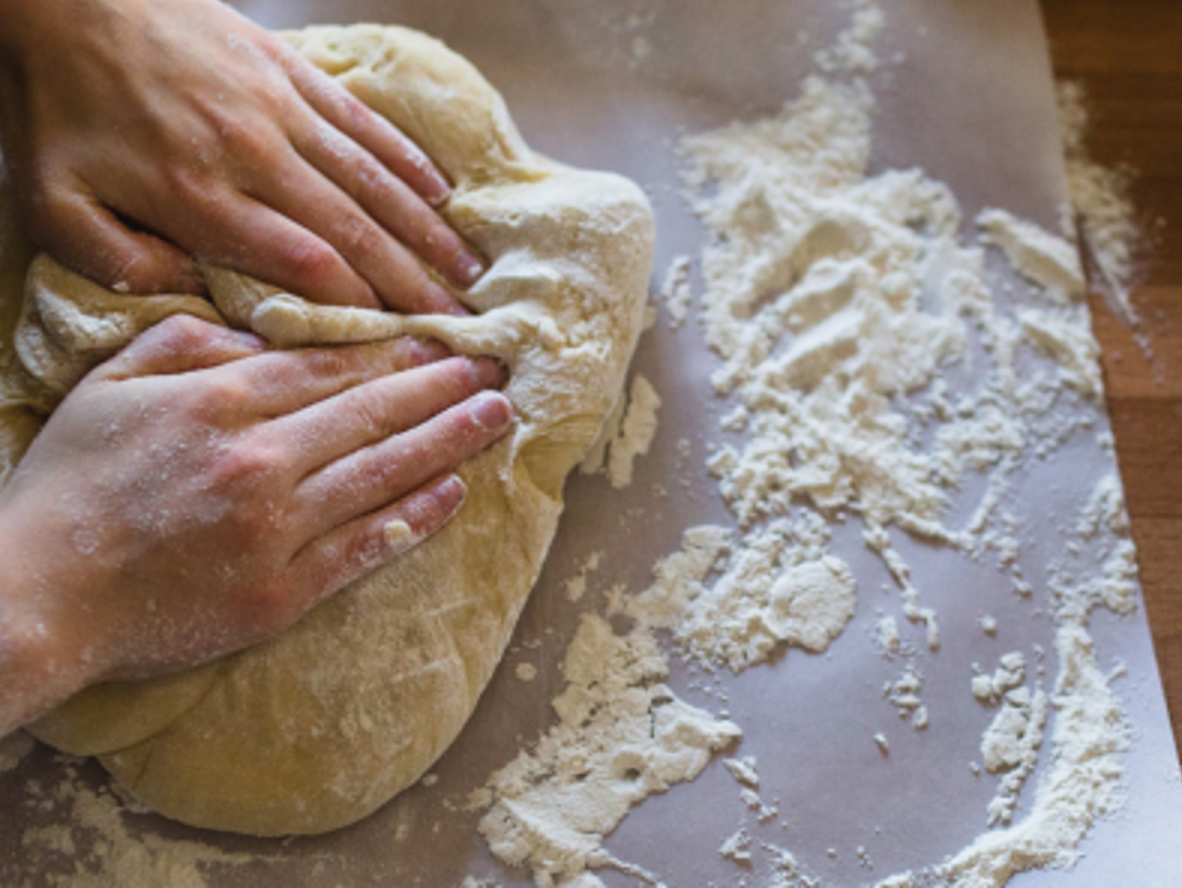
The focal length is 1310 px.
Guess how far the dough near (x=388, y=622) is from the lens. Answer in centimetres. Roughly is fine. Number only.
44
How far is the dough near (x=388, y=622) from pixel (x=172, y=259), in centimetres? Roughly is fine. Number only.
15
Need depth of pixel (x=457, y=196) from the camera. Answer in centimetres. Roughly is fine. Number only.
50
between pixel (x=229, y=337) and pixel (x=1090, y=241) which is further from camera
pixel (x=1090, y=241)
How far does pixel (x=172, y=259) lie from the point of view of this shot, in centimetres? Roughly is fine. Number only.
46
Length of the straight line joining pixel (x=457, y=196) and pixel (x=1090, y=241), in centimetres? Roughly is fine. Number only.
30
